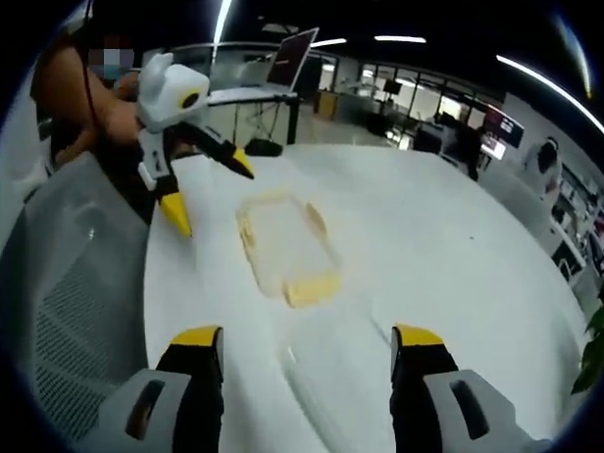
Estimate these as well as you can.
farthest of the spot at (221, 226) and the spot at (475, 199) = the spot at (475, 199)
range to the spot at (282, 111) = 33 in
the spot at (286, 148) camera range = 22 in
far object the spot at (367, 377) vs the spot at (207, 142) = the spot at (207, 142)
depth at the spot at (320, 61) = 164 in
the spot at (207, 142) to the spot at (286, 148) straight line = 14 in
